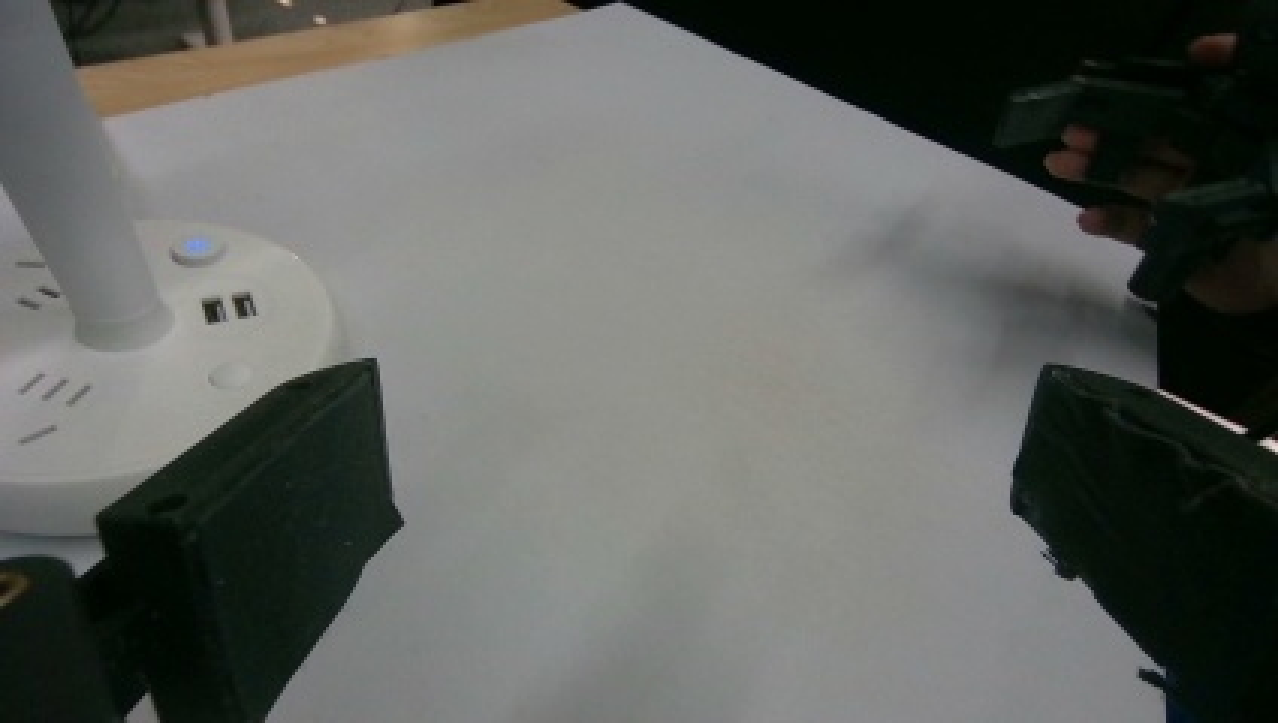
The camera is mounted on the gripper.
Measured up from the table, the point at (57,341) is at 1.1 in.
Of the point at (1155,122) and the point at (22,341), the point at (1155,122) is higher.
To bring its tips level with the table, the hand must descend 4.3 in.
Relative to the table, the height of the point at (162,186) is 0.0 in.
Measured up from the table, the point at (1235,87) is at 5.2 in.
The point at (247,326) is 1.1 in above the table.
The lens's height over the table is 7.4 in.
